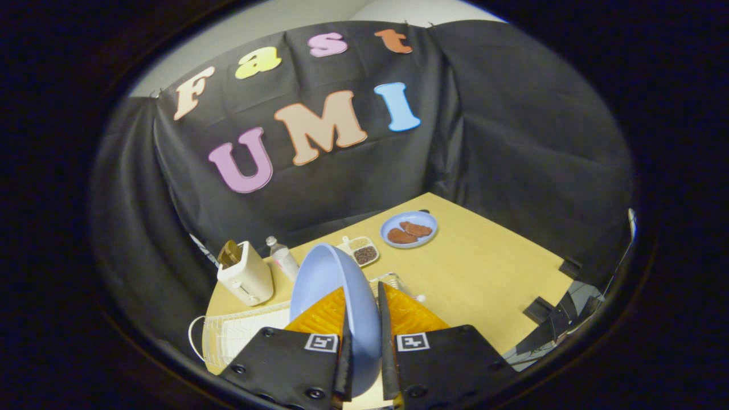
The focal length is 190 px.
Of the spot at (x=328, y=325) and the table at (x=484, y=274), is the latter farther from the camera? Reply YES or NO. Write none for anything that's not in the picture. Answer: YES
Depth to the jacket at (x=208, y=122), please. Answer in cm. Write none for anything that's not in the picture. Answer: none
